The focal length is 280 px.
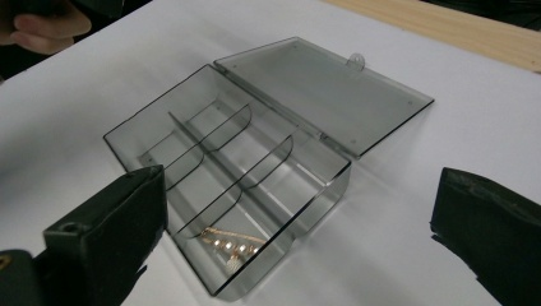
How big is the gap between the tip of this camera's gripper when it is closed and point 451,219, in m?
0.06

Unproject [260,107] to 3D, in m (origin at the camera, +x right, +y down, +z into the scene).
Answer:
(-0.008, -0.040, 0.247)

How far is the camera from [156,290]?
0.21 m

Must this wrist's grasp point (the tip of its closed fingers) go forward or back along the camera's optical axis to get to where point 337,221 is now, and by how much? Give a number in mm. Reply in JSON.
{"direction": "forward", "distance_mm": 101}

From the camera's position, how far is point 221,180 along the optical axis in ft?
0.83

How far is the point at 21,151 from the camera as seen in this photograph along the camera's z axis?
0.33 metres

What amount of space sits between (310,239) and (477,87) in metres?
0.21

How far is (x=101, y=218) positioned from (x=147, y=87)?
33.9cm

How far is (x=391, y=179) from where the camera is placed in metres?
0.22

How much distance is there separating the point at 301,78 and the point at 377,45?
0.10 metres

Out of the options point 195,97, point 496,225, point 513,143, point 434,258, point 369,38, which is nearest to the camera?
point 496,225

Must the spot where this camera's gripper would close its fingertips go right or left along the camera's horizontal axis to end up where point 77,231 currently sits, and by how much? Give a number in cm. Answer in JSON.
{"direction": "left", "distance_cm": 4.4}

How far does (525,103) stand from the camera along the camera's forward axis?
0.24 metres

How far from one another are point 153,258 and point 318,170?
15.4 centimetres

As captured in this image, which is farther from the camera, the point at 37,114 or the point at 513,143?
the point at 37,114

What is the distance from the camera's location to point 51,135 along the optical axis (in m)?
0.34

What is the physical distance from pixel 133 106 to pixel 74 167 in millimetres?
95

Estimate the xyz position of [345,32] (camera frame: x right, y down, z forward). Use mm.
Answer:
(93, -150, 344)

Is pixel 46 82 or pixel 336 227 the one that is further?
pixel 46 82

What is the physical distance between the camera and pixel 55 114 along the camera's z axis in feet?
1.18

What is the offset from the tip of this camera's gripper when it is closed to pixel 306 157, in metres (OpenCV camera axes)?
(0.024, -0.003, 0.134)

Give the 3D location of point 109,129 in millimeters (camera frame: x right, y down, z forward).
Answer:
(-189, -28, 324)

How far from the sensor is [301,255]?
0.20m

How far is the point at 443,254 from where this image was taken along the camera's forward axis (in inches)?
7.35

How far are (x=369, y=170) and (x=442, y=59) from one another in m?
0.16

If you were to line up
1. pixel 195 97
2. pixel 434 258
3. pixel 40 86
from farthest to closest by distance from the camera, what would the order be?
pixel 40 86
pixel 195 97
pixel 434 258

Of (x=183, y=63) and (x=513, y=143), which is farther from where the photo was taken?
(x=183, y=63)
